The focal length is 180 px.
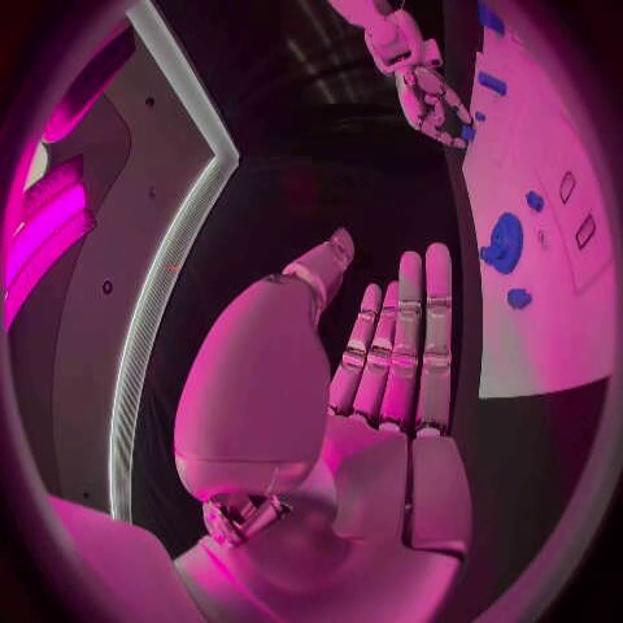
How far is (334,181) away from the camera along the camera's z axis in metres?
0.891

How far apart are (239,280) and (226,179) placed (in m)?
1.068

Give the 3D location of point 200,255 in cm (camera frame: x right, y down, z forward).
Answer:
(-76.2, -31.2, 100.7)

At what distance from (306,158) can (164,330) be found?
4.321 feet

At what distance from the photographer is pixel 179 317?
0.870 m

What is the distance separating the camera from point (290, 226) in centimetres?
86.8

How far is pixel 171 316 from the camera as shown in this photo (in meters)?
0.895

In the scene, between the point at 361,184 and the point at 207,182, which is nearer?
the point at 361,184

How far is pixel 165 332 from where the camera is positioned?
2.844 ft

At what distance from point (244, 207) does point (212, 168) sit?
67.9 centimetres

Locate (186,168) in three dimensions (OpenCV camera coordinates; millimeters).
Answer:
(-1072, -974, 1038)

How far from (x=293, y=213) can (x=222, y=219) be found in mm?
575

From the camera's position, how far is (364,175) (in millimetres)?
834

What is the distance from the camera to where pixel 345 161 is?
3.002 ft

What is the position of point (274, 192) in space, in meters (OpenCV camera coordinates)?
(-0.255, -0.617, 1.006)

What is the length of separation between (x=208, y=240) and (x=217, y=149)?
85.8 cm

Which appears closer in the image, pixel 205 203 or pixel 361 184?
pixel 361 184

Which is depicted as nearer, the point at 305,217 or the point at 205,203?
the point at 305,217

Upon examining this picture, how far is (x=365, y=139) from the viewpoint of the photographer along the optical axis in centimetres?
92.1

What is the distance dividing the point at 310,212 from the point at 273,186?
15.81 inches

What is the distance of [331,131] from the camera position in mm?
1060
